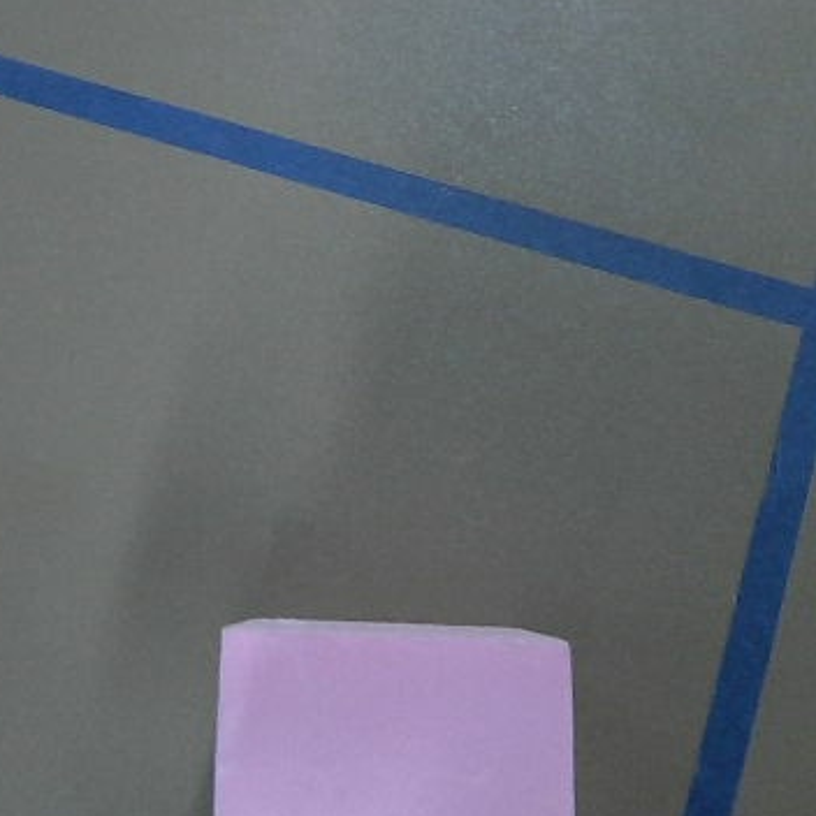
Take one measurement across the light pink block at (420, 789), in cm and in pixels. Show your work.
True size: about 5.0 cm
Endpoints: (216, 789), (571, 789)
Size in the image = 571 - 216 = 355 px
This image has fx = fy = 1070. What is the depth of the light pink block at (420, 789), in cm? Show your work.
Depth = focal length * true size / size in the image = 1070 * 5.0 / 355 = 15.1 cm
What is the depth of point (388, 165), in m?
0.231
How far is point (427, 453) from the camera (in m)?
0.221
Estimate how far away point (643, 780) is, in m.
0.211
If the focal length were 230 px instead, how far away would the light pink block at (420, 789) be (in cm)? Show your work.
Depth = focal length * true size / size in the image = 230 * 5.0 / 355 = 3.2 cm
